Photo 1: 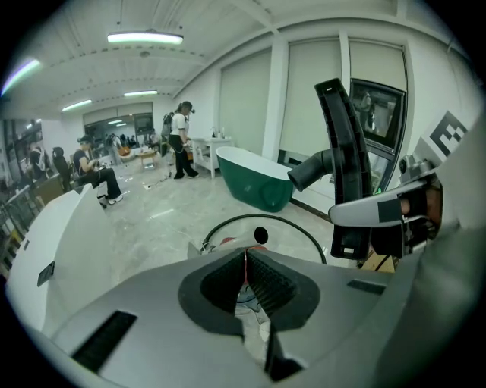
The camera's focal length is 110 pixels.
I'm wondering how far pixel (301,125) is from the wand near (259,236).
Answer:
5.8 feet.
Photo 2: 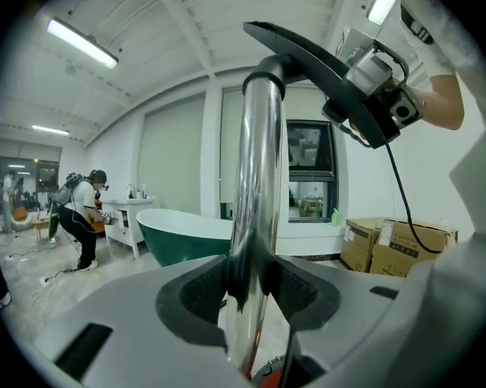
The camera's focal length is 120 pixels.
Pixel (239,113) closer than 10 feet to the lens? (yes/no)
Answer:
Yes.
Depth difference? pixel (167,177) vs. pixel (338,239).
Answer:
2.0 feet.
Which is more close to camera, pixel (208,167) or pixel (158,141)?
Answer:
Pixel (208,167).
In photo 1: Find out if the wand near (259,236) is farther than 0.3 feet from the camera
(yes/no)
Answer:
Yes.
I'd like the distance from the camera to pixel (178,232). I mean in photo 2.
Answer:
4.1 feet.
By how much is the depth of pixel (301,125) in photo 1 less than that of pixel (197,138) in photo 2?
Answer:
1.0 feet.
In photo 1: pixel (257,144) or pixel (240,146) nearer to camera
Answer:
Pixel (257,144).
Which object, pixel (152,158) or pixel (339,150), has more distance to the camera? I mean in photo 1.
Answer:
Pixel (152,158).
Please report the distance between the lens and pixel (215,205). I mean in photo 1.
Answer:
5.0 feet.
